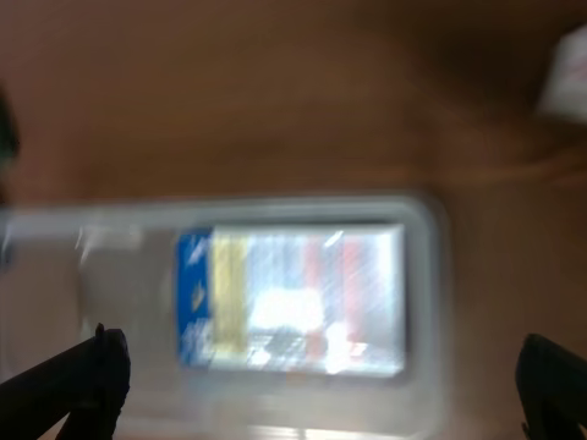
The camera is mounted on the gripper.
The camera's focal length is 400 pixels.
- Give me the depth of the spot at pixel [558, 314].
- The spot at pixel [558, 314] sits about 10.8in away.
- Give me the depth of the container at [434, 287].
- The container at [434, 287] sits about 11.7in away.
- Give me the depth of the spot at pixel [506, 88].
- The spot at pixel [506, 88] sits about 11.3in away.
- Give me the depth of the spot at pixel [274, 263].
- The spot at pixel [274, 263] sits about 12.9in away.
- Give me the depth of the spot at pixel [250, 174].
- The spot at pixel [250, 174] sits about 13.2in away.
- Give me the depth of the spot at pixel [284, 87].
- The spot at pixel [284, 87] sits about 13.1in away.
